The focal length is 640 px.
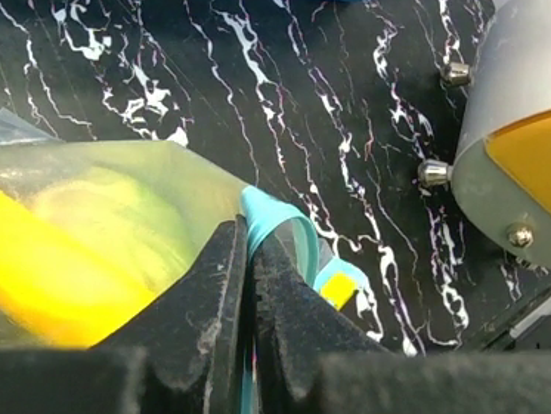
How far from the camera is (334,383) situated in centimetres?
3.5

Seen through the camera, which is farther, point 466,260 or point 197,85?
point 466,260

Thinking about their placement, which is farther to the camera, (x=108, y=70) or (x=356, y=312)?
(x=356, y=312)

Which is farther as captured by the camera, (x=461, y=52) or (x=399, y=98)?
(x=461, y=52)

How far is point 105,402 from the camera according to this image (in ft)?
0.119

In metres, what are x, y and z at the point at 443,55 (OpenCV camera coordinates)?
(0.176, -0.159, 0.662)

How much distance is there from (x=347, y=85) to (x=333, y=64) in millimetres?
23

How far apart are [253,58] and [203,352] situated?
0.439 m

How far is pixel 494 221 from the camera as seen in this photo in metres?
0.574

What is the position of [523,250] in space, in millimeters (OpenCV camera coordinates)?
(228, 39, 597)

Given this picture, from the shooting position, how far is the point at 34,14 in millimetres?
390

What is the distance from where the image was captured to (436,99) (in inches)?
24.99

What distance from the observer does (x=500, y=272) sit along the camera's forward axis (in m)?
0.639

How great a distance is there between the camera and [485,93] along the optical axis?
1.748 ft

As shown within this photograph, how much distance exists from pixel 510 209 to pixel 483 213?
25mm

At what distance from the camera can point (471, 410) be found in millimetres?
34

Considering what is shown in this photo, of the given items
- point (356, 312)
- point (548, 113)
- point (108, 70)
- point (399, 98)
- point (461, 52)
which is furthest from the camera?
point (461, 52)

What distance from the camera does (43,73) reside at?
387 mm

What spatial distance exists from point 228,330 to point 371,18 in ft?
1.816

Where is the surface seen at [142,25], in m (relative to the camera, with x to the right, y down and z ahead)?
(-0.093, -0.127, 0.438)

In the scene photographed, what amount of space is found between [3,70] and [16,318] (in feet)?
0.671

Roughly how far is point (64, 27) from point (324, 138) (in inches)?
8.80

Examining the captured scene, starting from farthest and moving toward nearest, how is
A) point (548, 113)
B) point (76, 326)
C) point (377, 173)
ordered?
point (377, 173) > point (548, 113) > point (76, 326)
